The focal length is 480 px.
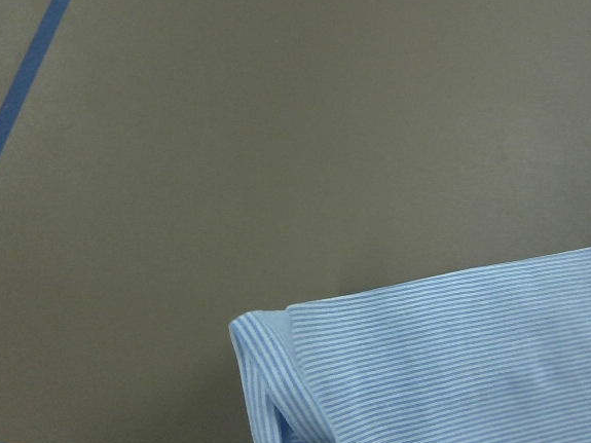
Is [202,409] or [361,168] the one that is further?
[361,168]

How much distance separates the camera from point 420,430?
222 mm

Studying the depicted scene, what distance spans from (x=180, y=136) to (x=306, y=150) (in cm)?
7.0

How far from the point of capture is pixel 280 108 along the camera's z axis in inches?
10.88

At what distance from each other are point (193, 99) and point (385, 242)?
13.4cm

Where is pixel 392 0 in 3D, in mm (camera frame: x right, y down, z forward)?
(64, -145, 315)

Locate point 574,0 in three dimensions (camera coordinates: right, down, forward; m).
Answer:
(0.199, -0.158, 0.337)

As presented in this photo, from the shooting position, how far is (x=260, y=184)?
25.9 cm

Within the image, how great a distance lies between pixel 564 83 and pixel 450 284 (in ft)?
0.545

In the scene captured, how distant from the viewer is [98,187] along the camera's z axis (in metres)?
0.248

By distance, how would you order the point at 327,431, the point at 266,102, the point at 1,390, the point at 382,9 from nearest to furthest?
the point at 327,431 < the point at 1,390 < the point at 266,102 < the point at 382,9

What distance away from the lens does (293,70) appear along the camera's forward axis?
0.286 metres

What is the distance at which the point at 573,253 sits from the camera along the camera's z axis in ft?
0.873

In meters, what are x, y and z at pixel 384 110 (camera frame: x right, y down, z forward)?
(0.053, -0.066, 0.284)

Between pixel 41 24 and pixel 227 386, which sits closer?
pixel 227 386

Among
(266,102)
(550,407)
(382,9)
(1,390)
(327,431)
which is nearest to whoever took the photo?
(327,431)

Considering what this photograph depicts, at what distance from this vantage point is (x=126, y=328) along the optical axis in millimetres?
226

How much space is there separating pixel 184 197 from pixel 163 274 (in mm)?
42

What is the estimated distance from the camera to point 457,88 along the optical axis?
0.296 metres

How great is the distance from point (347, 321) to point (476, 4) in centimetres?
23.5

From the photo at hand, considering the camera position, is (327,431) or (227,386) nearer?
(327,431)

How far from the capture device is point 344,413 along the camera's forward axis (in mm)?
218

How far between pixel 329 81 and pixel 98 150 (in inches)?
5.36
